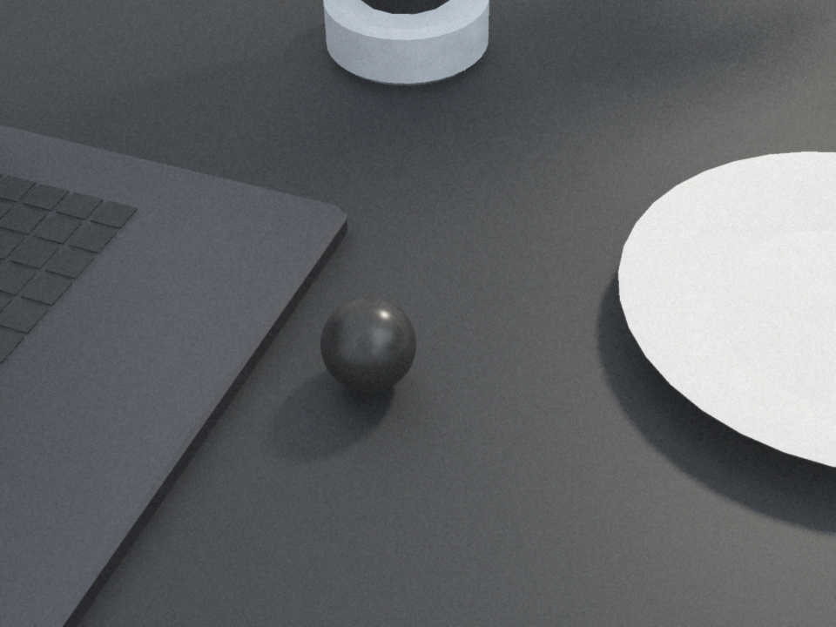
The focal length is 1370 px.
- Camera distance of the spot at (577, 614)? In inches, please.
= 19.4
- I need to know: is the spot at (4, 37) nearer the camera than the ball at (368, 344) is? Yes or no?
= no
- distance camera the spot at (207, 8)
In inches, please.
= 31.9
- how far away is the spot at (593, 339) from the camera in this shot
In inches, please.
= 23.5
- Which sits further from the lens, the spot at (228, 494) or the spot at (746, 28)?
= spot at (746, 28)
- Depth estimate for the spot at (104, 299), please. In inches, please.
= 23.8
